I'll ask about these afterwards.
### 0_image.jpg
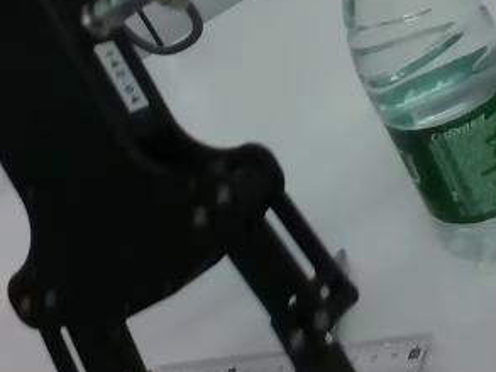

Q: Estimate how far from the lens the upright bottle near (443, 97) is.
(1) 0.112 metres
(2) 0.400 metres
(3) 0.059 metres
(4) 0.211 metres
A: 2
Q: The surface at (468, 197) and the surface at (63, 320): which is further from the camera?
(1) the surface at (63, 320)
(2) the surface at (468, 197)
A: 2
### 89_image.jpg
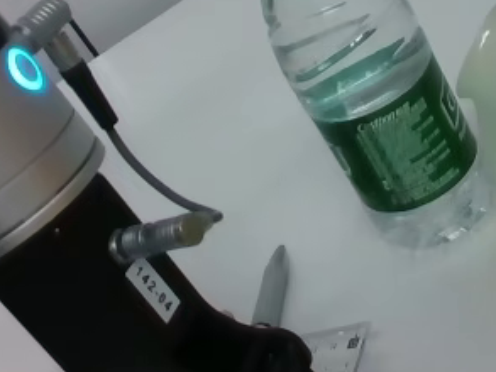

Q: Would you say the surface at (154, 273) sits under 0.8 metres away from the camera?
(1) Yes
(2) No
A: 1
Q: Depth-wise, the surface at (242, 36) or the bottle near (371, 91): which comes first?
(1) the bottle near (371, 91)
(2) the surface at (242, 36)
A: 1
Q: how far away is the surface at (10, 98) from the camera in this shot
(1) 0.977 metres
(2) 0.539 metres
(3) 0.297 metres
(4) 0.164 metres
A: 3
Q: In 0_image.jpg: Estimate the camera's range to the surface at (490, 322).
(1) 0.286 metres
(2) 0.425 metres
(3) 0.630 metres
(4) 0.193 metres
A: 2
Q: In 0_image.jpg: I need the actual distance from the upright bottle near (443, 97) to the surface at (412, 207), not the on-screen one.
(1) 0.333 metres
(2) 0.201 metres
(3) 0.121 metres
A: 3
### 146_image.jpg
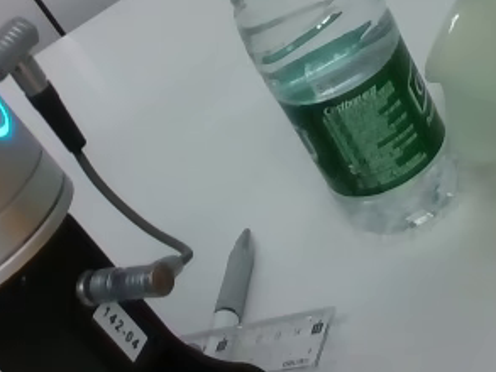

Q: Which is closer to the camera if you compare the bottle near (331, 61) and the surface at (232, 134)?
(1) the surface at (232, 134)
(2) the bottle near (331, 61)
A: 2
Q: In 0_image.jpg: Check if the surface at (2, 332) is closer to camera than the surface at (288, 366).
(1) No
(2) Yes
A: 1
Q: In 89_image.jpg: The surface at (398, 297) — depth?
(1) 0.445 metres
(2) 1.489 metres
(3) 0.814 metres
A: 1
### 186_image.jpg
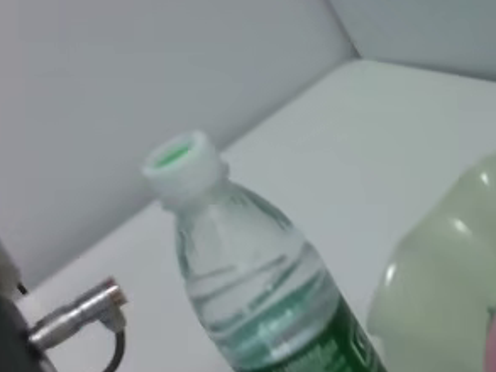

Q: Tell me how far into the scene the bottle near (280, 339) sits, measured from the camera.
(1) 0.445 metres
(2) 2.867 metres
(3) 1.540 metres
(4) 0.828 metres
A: 1
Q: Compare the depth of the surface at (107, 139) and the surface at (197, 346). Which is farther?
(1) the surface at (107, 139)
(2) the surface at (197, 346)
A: 1
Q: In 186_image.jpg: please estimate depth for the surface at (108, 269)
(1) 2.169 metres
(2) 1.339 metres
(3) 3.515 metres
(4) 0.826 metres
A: 4
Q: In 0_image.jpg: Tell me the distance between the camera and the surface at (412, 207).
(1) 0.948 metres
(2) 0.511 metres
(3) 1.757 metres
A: 2
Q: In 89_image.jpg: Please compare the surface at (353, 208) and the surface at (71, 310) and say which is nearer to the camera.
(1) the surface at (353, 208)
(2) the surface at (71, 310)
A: 2
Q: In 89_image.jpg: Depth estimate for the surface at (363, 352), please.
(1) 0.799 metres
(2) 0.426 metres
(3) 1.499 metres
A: 2
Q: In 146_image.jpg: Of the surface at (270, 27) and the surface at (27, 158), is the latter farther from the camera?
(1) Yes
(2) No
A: 2
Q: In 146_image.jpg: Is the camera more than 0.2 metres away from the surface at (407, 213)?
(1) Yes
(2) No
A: 1
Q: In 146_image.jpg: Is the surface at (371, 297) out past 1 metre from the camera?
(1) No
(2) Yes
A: 1
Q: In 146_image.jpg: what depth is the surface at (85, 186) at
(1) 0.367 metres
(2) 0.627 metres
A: 2
